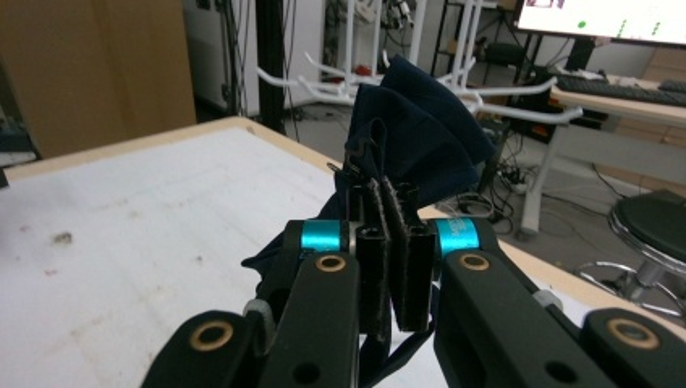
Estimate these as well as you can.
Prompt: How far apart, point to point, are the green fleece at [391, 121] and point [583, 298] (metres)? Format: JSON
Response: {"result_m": null}

Prompt: Find a black stool. Give the pixel, then the depth in metres. Format: JSON
Response: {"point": [652, 222], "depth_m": 0.938}

Prompt: please estimate depth for point [275, 362]
Measure in metres. Format: JSON
Response: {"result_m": 0.047}

